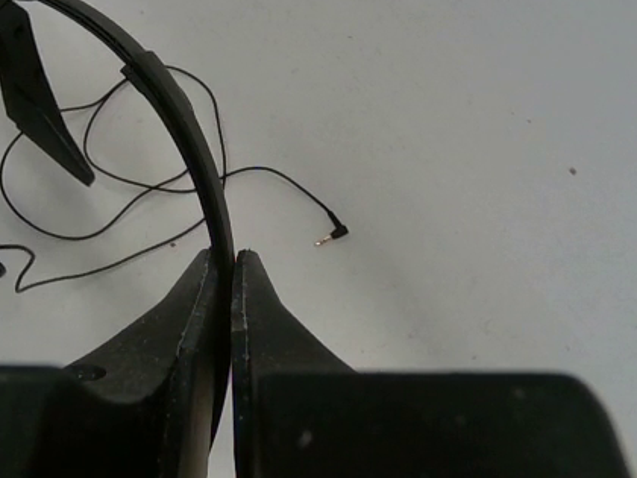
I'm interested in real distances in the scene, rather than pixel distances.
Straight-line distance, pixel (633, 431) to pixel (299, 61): 39.4cm.
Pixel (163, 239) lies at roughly 48.5cm from the camera.
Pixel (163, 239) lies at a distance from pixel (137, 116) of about 12.5cm.
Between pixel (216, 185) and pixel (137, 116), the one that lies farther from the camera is pixel (137, 116).
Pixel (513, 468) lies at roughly 3.3cm from the camera.
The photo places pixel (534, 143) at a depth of 52.2cm.
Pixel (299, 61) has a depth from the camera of 54.8cm.
